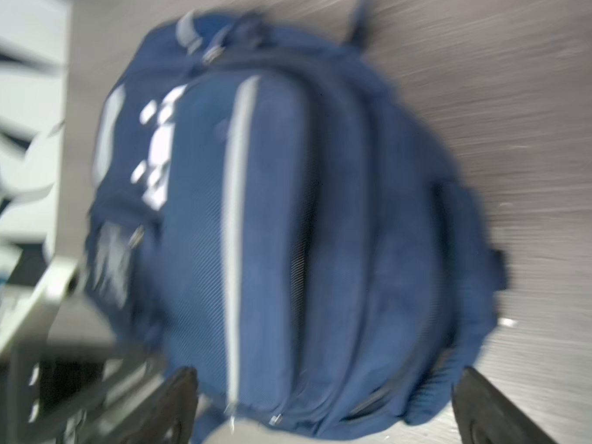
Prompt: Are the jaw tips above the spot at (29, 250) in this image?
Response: no

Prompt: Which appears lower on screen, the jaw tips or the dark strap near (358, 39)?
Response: the jaw tips

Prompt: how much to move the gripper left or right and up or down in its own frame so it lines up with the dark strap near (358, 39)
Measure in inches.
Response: 1.2 in right and 3.9 in up

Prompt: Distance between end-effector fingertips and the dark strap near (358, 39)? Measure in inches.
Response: approx. 11.1 in

